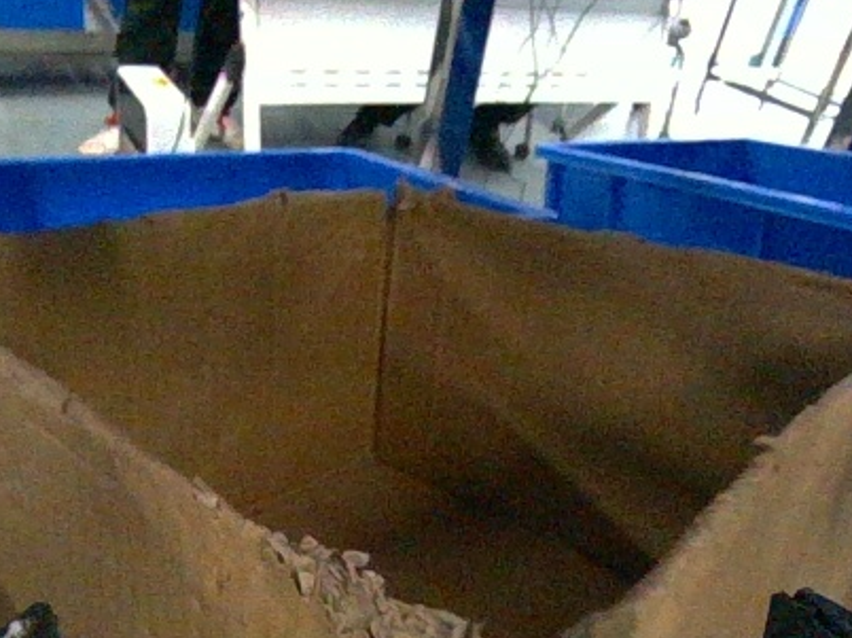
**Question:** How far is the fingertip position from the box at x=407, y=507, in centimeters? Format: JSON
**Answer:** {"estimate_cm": 43}

